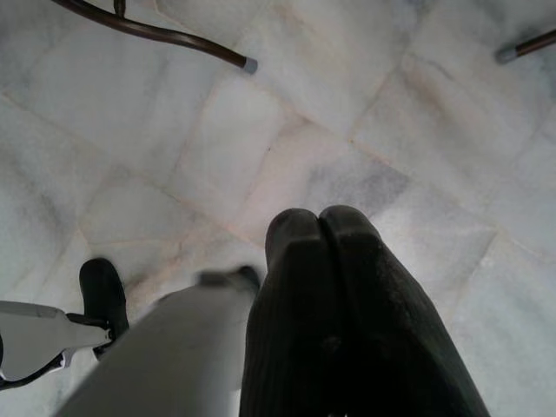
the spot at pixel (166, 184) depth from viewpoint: 0.633 m
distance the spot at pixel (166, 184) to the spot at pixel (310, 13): 0.400 m
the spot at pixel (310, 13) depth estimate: 0.622 m
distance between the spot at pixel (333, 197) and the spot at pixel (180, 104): 0.321 m
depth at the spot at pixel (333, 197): 0.622 m
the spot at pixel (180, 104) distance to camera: 0.633 m
